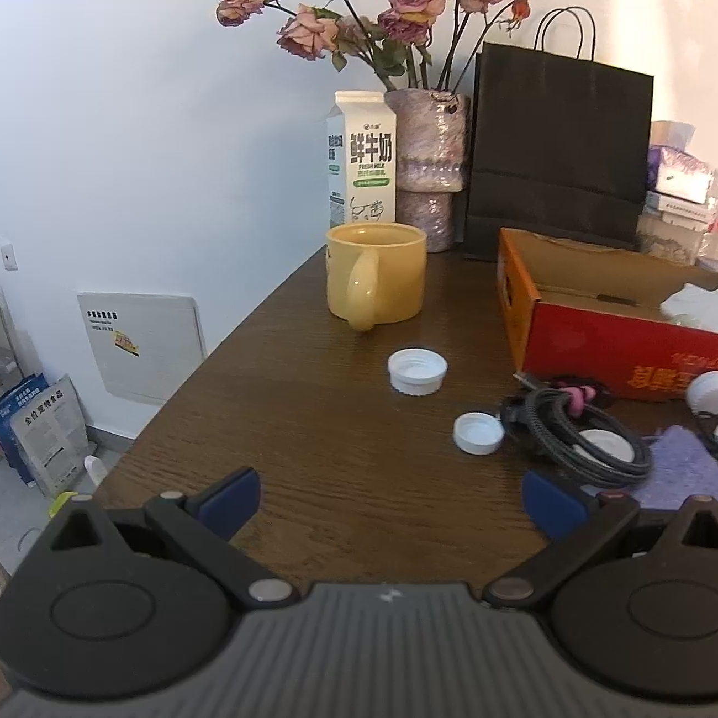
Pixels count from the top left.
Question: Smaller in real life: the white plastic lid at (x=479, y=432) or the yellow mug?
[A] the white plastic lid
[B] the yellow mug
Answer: A

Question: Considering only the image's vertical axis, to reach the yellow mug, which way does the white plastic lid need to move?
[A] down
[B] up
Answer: B

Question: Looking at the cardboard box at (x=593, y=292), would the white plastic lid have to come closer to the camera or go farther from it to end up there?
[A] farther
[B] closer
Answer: A

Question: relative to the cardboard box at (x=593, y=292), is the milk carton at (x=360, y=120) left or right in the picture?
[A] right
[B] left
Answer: B

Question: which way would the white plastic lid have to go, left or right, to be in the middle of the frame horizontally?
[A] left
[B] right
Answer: A

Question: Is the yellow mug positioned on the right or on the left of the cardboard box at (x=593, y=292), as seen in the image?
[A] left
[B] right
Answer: A

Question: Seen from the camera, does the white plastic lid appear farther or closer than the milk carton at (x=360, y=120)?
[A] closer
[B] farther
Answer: A

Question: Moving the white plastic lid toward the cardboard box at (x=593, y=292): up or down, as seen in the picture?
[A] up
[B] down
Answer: A

